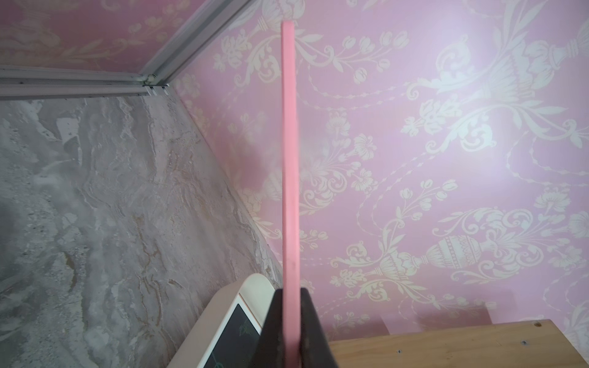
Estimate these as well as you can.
1. What depth would a depth sensor at the camera report for point [461, 134]? Use a full sentence.
The estimated depth of point [461, 134] from the camera is 0.361 metres.
2. Estimate the camera's range to point [184, 50]. Tell me briefly.
Point [184, 50] is at a depth of 0.407 metres.
3. From this vantage point, how far off is point [98, 114]? Tell me briefly.
In camera coordinates, point [98, 114] has a depth of 0.293 metres.
4. Which is further into the scene, point [267, 301] or point [238, 248]? Use a full sentence.
Between point [267, 301] and point [238, 248], the object deeper in the scene is point [238, 248].
5. Please report the distance between the lens and point [303, 72]. Tell me briefly.
The range from the camera to point [303, 72] is 0.391 metres.
6. Range to point [504, 32]? Tell me briefly.
The camera depth at point [504, 32] is 0.303 metres.
7. How distant is point [303, 72] from point [184, 50]? Tell me briefly.
The distance of point [184, 50] from point [303, 72] is about 0.239 metres.
